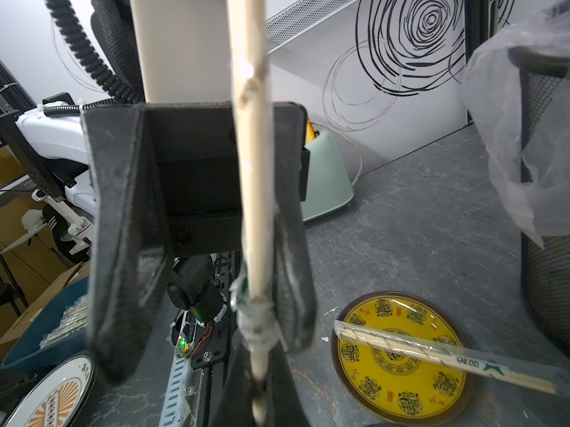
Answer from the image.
Please compare pixel (351, 277) and pixel (220, 395) and say which is nearer to the camera. pixel (220, 395)
Report the point-to-point distance between pixel (237, 412) and pixel (34, 140). 0.384 m
Work out how far pixel (414, 71) is from pixel (351, 277). 0.523 m
Estimate the camera's range to pixel (237, 412). 0.059 m
What depth would a depth sensor at the camera report for pixel (34, 140)? 0.262 m
I need to know if pixel (403, 342) is closer than 0.56 m to the camera. yes
